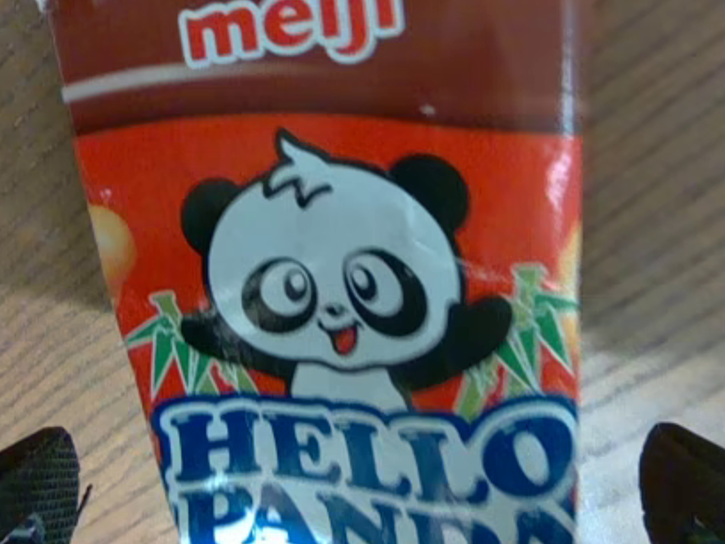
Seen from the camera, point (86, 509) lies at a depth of 14 centimetres.
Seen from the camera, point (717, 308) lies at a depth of 11 centimetres.
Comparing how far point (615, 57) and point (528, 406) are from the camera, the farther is point (615, 57).
